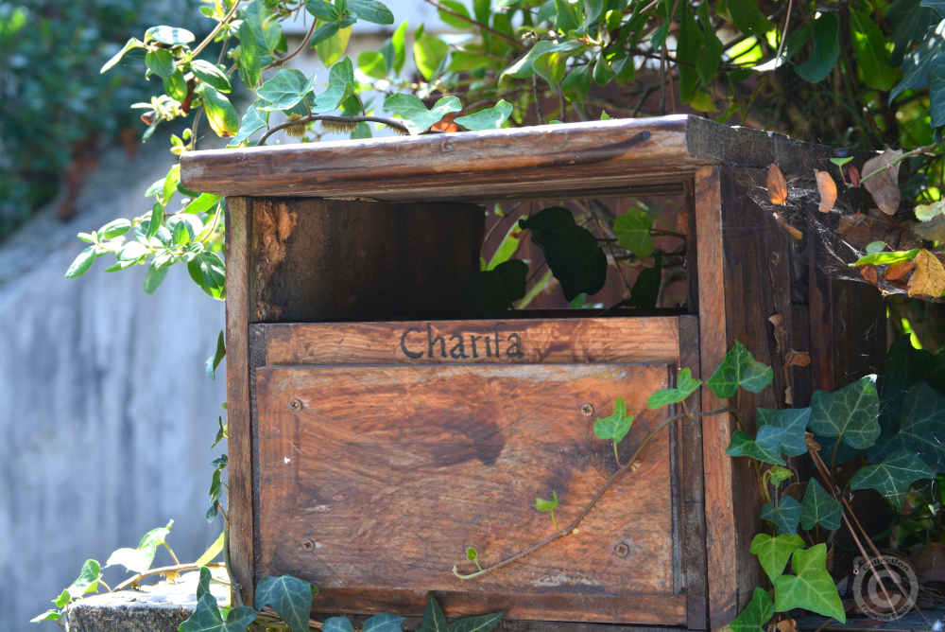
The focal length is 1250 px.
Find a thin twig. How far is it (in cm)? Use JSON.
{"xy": [597, 494], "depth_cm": 71.9}
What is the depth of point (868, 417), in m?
0.733
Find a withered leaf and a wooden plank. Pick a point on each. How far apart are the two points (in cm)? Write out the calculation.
Withered leaf: at (884, 181), depth ≈ 79.7 cm
Wooden plank: at (465, 489), depth ≈ 74.7 cm
Difference across the image ≈ 32.6 cm
Depth difference = 79.7 - 74.7 = 5.0 cm
Straight-line distance = √(difference across the image² + depth difference²) = √(32.6² + 5.0²) = 33.0 cm
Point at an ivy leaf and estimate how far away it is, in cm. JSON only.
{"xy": [568, 251], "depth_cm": 96.1}
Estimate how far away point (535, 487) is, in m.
0.733
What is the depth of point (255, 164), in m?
0.742
